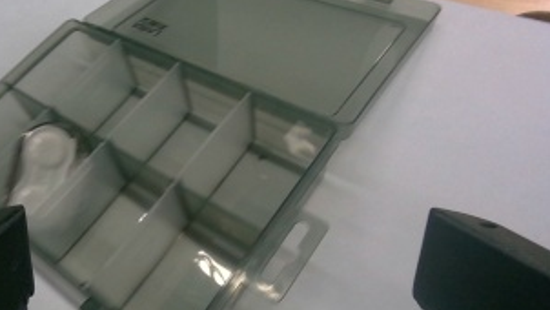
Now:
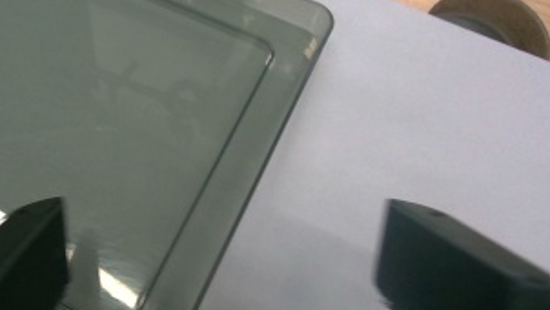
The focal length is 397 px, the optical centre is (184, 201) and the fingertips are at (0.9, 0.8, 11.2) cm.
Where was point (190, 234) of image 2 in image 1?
[355, 101]
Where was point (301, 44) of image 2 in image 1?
[421, 23]
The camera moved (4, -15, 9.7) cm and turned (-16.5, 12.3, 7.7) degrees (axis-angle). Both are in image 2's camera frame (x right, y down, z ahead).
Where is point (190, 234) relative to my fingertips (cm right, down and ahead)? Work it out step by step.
Match in image 1: (355, 101)
Lens distortion: small
With the camera's turn undone = (355, 101) rotated by (16.5, -12.3, -7.7) degrees = (253, -41)
Shift in y = -41 - 234 = -275 px
Pixels from centre = -41 - 201 = -242 px
Depth = (focal length * move down - pixels from centre * move ahead) / shift = (397 * (-15) - (-242) * 9.7) / (-275) = (-5955 - (-2347.4)) / (-275) = -3607.6 / (-275) = 13.1 cm
Right of the camera = (x - centre x) * depth / focal length = (190 - 184) * 13.1 / 397 = 0.2 cm
Down from the camera = (y - centre y) * depth / focal length = (234 - 201) * 13.1 / 397 = 1.1 cm
Offset = (right, down, depth) - fingertips = (0.2, 1.1, 13.1) - (0.9, 0.8, 11.2) = (-0.7, 0.3, 1.9) cm
Would the fingertips close on that exact spot? no
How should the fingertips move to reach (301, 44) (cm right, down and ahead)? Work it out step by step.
Match in image 1: (421, 23)
Lens distortion: small
With the camera's turn undone = (421, 23) rotated by (16.5, -12.3, -7.7) degrees = (316, -140)
Shift in y = -140 - 44 = -184 px
Pixels from centre = -140 - 201 = -341 px
Depth = (focal length * move down - pixels from centre * move ahead) / shift = (397 * (-15) - (-341) * 9.7) / (-184) = (-5955 - (-3307.7)) / (-184) = -2647.3 / (-184) = 14.4 cm
Right of the camera = (x - centre x) * depth / focal length = (301 - 184) * 14.4 / 397 = 4.2 cm
Down from the camera = (y - centre y) * depth / focal length = (44 - 201) * 14.4 / 397 = -5.7 cm
Offset = (right, down, depth) - fingertips = (4.2, -5.7, 14.4) - (0.9, 0.8, 11.2) = (3.3, -6.5, 3.2) cm
Would the fingertips close on that exact spot? no
